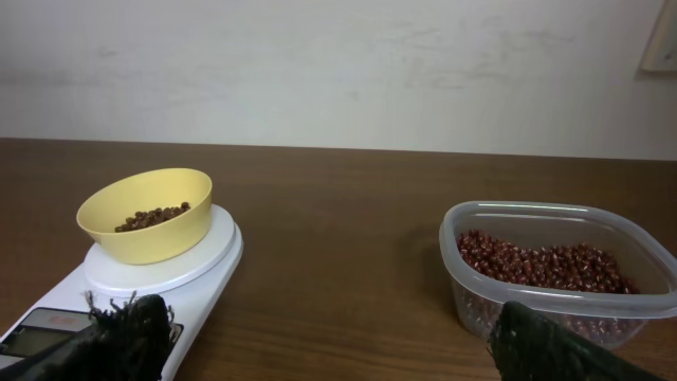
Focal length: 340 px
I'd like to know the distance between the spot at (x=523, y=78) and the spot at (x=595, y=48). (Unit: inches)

Roughly 3.9 inches.

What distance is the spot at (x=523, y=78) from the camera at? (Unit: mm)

Its depth is about 530 millimetres.

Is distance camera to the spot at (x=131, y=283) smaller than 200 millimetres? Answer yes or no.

No.

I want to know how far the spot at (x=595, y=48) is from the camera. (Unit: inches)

Looks like 19.5 inches.

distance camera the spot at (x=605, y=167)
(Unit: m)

It's roughly 0.539 metres from the lens.

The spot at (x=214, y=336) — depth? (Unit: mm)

Maybe 291 millimetres.

